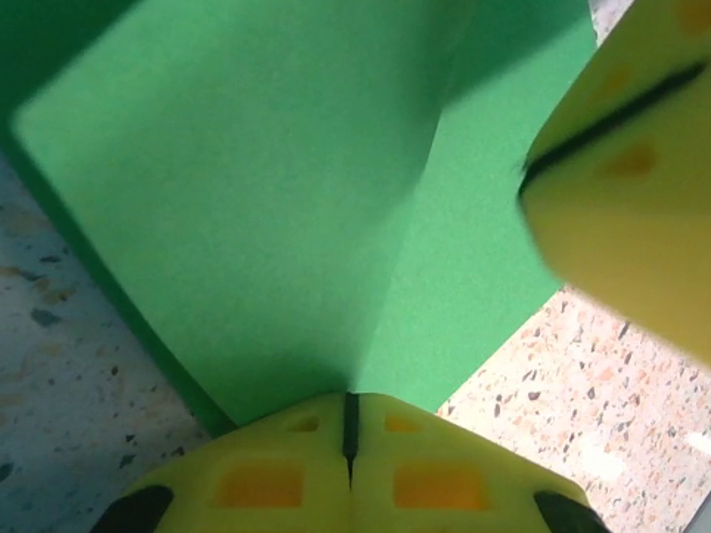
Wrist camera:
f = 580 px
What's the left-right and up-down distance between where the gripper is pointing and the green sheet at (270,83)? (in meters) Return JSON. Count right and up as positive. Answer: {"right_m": -0.011, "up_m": 0.054}
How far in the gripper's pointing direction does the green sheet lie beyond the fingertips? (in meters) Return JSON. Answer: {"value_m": 0.008}
